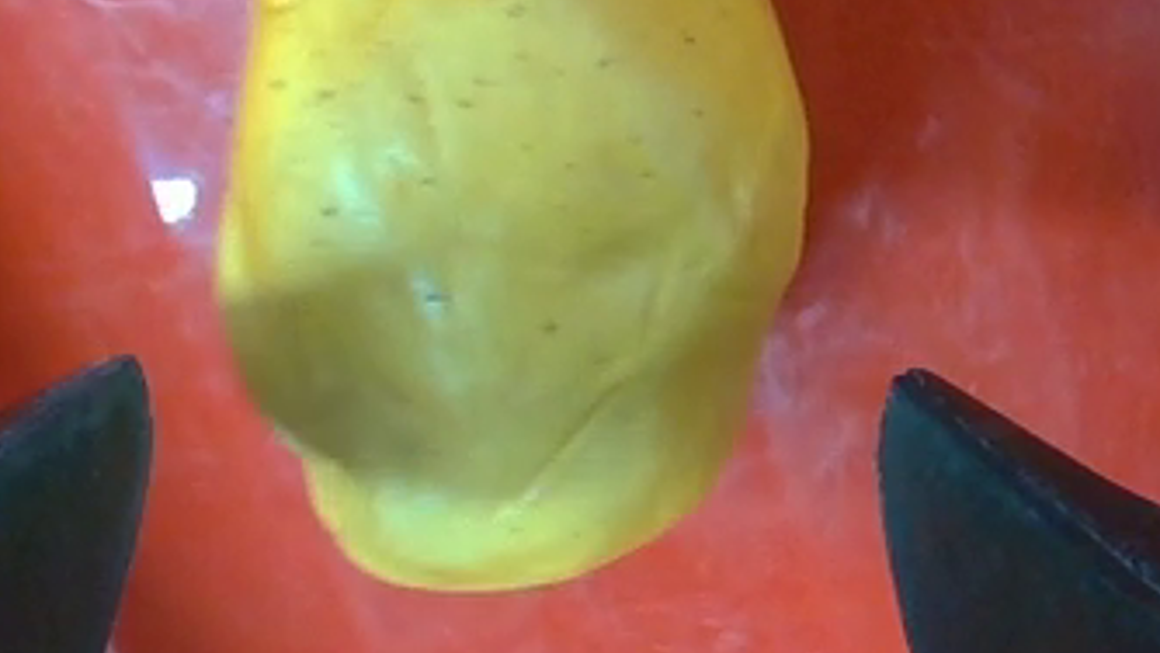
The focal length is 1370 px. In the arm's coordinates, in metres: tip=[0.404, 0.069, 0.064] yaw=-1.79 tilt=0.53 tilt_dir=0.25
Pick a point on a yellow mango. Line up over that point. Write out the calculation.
Yellow mango: at (515, 224)
Going straight down, the gripper lands at: (502, 398)
Error right in the picture ≈ 0.004 m
Error up in the picture ≈ 0.024 m
Picture right, in the arm's axes = (cos(yaw), sin(yaw)) = (cos(-1.79), sin(-1.79)) = (-0.217, -0.976)
Picture up, in the arm's axes = (-sin(yaw), cos(yaw)) = (0.976, -0.217)
Move = error right · picture right + error up · picture up = 0.004 · (-0.217, -0.976) + 0.024 · (0.976, -0.217) = (0.023, -0.009) m
Goal = tip + move = (0.404, 0.069) + (0.023, -0.009) = (0.427, 0.060) m
Distance to move = √(0.023² + (-0.009)²) = 0.025 m
Lined up before moving (within 0.02 m)? 0.025 ≥ 0.02, so no
